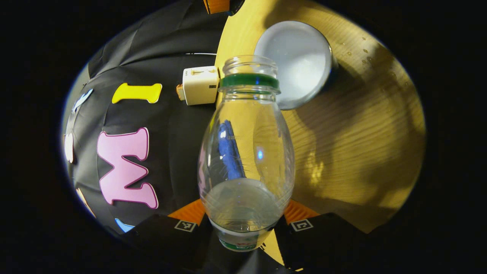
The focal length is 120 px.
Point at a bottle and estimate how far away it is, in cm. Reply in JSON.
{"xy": [245, 161], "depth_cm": 6.6}
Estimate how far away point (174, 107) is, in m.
0.51
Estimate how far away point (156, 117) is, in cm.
46.6
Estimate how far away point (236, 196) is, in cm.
6.8
